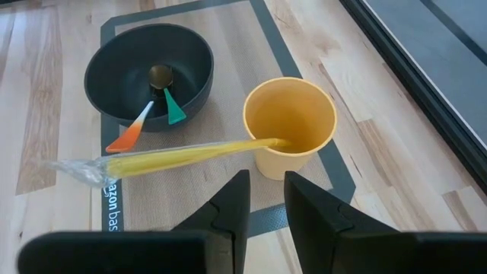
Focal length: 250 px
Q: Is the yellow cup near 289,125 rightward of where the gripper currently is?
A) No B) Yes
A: B
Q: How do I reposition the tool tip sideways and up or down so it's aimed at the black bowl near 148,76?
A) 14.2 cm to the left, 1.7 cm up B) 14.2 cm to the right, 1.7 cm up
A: A
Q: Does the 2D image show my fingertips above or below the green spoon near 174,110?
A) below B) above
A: A
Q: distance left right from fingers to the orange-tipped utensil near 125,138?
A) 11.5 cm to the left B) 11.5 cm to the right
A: A
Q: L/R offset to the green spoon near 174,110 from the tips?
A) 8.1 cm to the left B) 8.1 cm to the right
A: A
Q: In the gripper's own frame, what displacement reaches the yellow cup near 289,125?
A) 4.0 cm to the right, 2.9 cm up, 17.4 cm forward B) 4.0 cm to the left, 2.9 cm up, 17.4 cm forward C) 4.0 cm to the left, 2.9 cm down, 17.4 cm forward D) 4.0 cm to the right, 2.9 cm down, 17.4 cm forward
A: D
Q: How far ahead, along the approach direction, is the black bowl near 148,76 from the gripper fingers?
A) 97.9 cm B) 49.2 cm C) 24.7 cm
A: C
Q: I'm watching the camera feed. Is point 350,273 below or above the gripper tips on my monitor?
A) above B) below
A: B
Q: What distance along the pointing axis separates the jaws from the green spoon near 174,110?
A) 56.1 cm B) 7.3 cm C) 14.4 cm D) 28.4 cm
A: C
